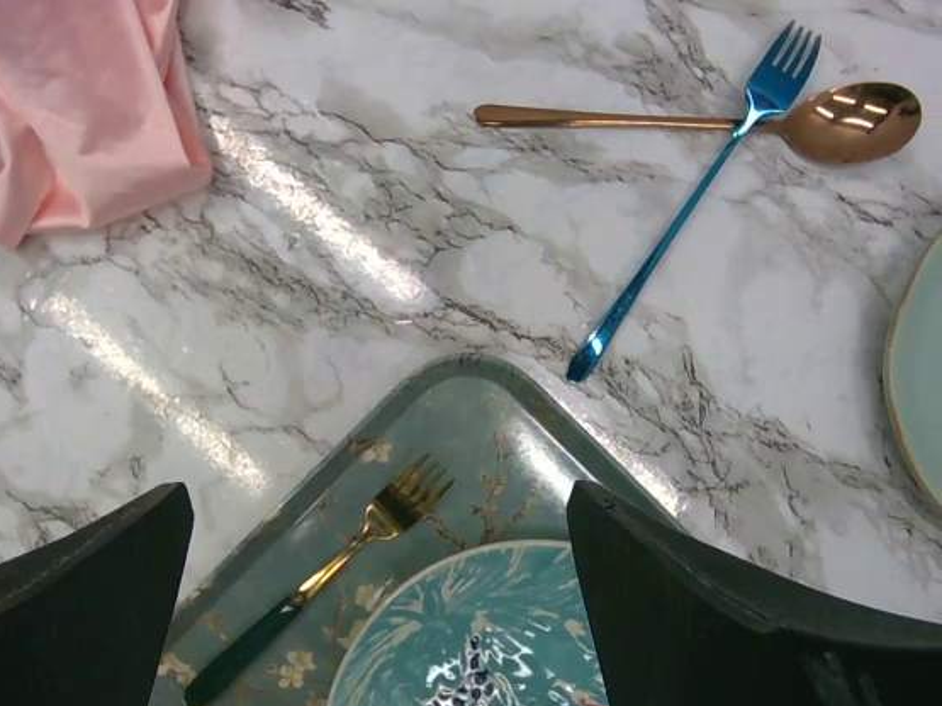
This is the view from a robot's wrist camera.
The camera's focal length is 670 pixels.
**Question:** The spoon handle seen at 487,114, relative to the gripper: left side or right side?
**Answer:** right

**Question:** For alignment with the copper-gold spoon seen at 861,123, is a rightward move of the end effector required? True or false?
**Answer:** true

**Question:** Is the utensil seen at 781,75 rightward of where the gripper currently is? True or false?
**Answer:** true

**Question:** How far should you strafe to line up with the cloth seen at 50,109? Report lengths in inches. Leave out the unit. Use signs: + is left.
**Answer:** 6.7

